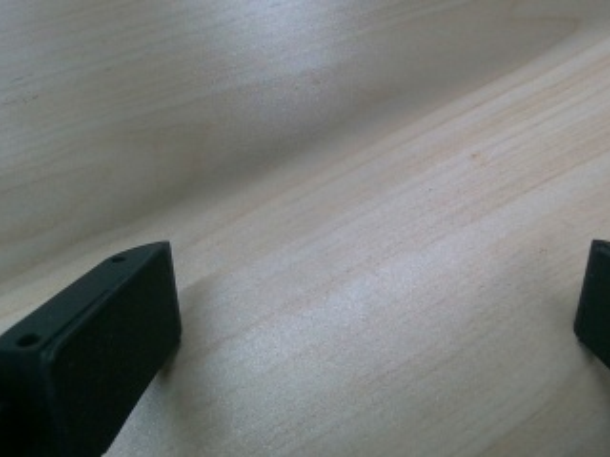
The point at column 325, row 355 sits 10.8 cm from the camera.
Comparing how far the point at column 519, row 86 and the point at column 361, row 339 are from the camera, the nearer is the point at column 361, row 339.
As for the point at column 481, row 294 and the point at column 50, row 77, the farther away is the point at column 50, row 77.
